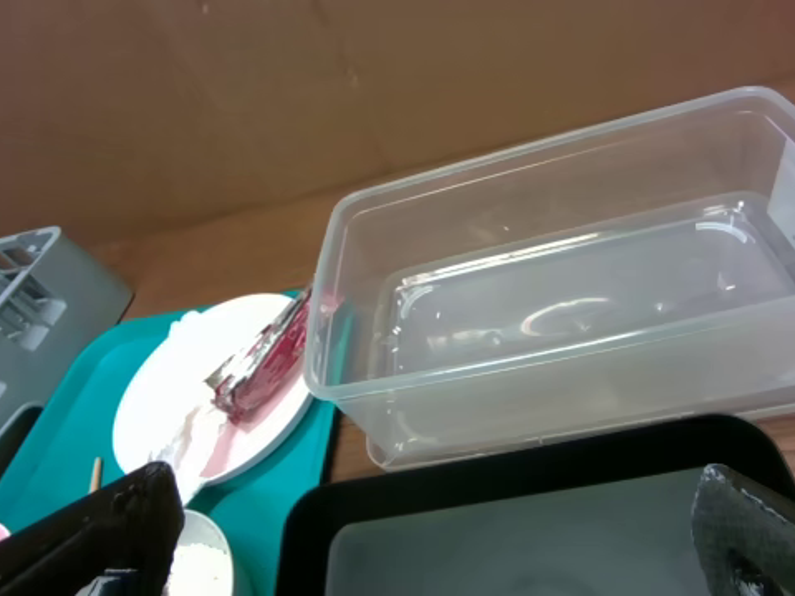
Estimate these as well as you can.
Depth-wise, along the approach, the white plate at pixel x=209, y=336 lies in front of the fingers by 35.8 cm.
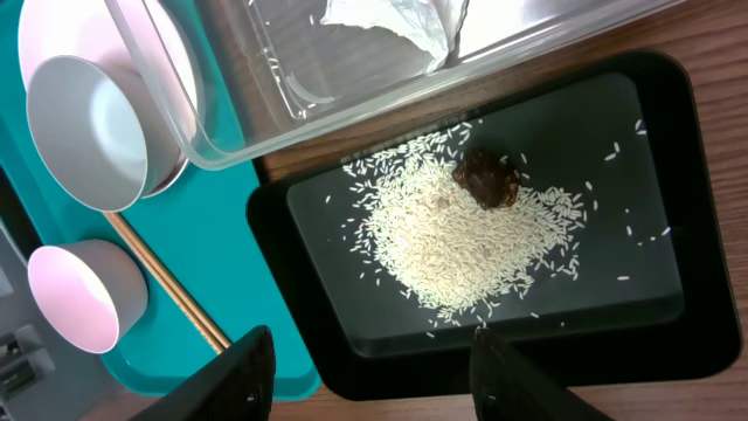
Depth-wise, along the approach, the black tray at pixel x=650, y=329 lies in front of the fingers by 12.4 cm.
